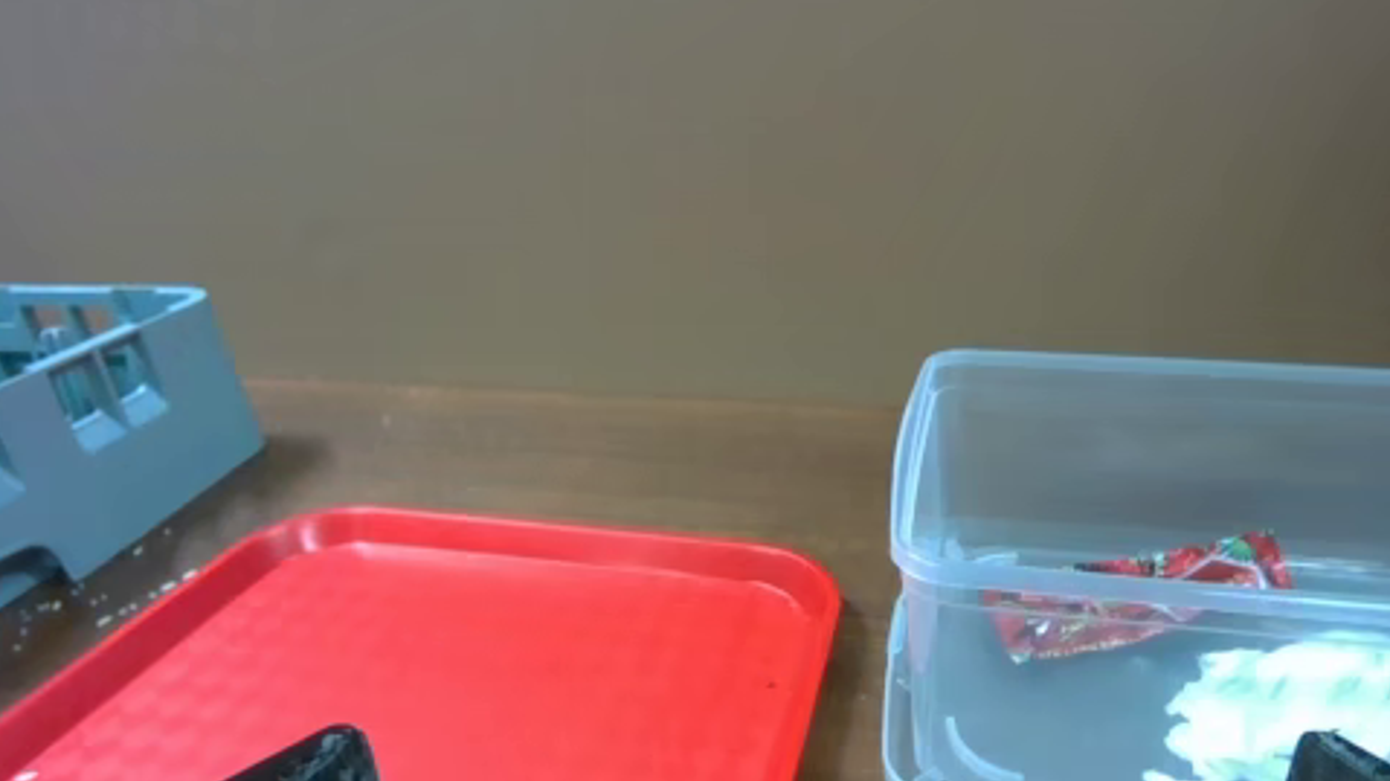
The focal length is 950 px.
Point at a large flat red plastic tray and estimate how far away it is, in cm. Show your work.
Pixel: (407, 695)
Endpoints: (4, 712), (801, 753)
Apparent size = √((801 − 4)² + (753 − 712)²) = 798 px
True size ≈ 30.8 cm
Depth = focal length × true size / apparent size = 950 × 30.8 / 798 = 36.7 cm
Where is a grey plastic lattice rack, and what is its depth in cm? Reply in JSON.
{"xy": [56, 410], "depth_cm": 45.2}
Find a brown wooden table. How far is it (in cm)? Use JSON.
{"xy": [552, 434], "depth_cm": 60.4}
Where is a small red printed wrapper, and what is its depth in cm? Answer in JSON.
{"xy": [1130, 599], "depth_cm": 27.1}
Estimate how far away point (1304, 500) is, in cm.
44.3
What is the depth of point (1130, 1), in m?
0.505
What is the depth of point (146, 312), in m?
0.547
